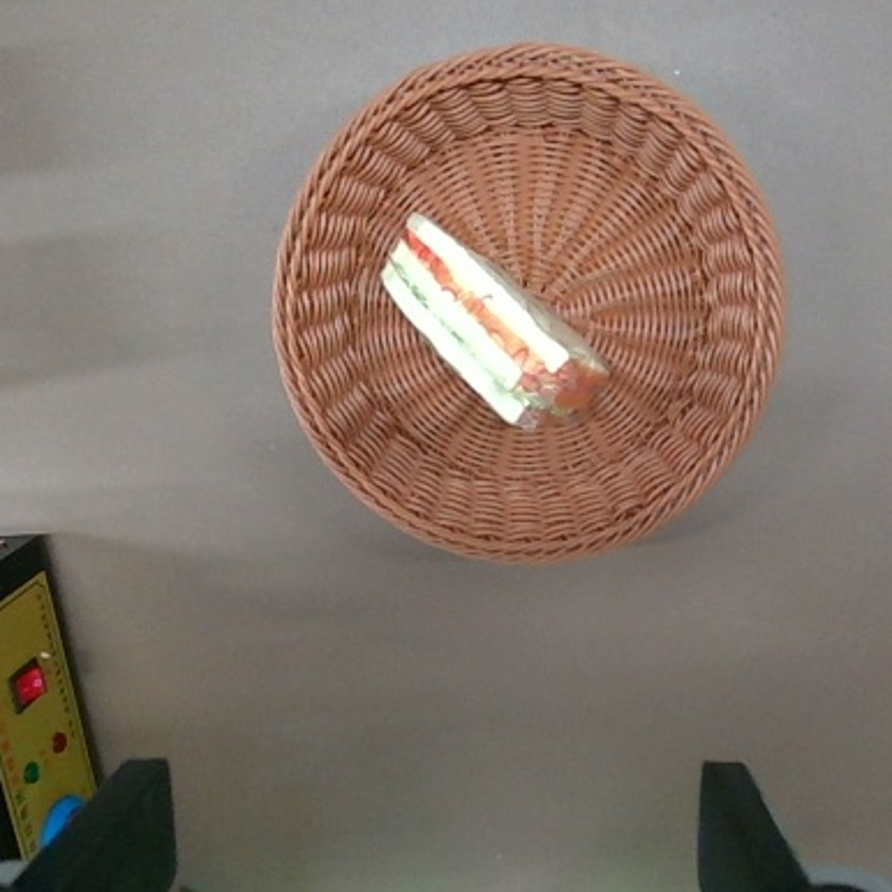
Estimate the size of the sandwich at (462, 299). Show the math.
Actual size ≈ 13.8 cm
Opposite edges: (402, 239), (573, 410)
Size in the image = √((573 − 402)² + (410 − 239)²) = 242 px
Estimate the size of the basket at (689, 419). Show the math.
Actual size ≈ 29.2 cm
Opposite edges: (278, 354), (779, 254)
Size in the image = √((779 − 278)² + (354 − 254)²) = 511 px
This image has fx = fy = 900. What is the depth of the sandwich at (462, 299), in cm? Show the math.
Distance from the camera = focal length × actual size ÷ size in the image = 900 × 13.8 ÷ 242 = 51.3 cm
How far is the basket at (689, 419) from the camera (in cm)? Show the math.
Distance from the camera = focal length × actual size ÷ size in the image = 900 × 29.2 ÷ 511 = 51.4 cm
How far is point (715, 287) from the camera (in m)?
0.539
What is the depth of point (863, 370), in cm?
57.4
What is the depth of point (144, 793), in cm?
13.6
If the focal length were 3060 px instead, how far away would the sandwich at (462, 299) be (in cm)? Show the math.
Distance from the camera = focal length × actual size ÷ size in the image = 3060 × 13.8 ÷ 242 = 174.5 cm
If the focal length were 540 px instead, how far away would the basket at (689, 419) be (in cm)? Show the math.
Distance from the camera = focal length × actual size ÷ size in the image = 540 × 29.2 ÷ 511 = 30.9 cm
